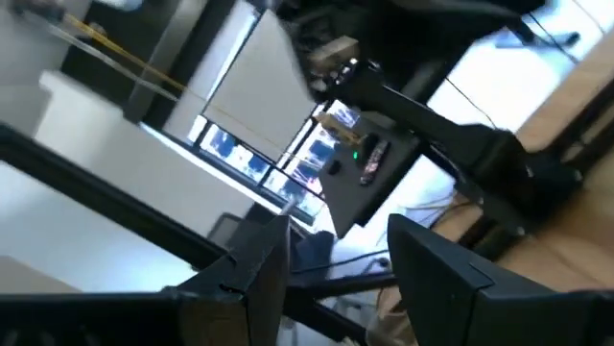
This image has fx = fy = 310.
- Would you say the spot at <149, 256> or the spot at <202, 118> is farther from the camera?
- The spot at <202, 118>
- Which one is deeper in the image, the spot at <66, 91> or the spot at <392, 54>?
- The spot at <66, 91>
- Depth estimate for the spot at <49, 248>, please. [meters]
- 2.41 m
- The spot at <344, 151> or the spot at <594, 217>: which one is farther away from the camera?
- The spot at <344, 151>
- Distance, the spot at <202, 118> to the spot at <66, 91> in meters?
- 1.43 m
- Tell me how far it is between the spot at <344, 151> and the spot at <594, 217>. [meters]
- 0.92 m
